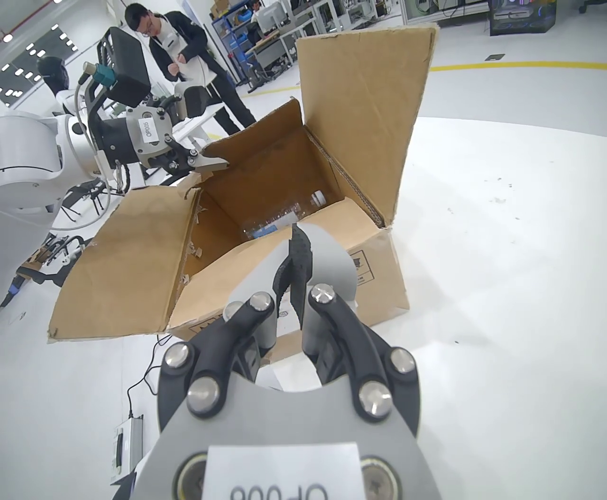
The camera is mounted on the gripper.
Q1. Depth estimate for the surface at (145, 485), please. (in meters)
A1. 0.04 m from the camera.

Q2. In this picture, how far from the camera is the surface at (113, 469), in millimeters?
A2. Approximately 918 mm.

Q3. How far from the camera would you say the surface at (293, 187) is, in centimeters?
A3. Approximately 40 cm.

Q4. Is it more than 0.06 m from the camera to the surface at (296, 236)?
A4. yes

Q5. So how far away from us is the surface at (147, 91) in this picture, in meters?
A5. The camera is 0.22 m from the surface at (147, 91).

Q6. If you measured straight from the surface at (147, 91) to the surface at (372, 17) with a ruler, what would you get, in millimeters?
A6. 5695 mm or so.

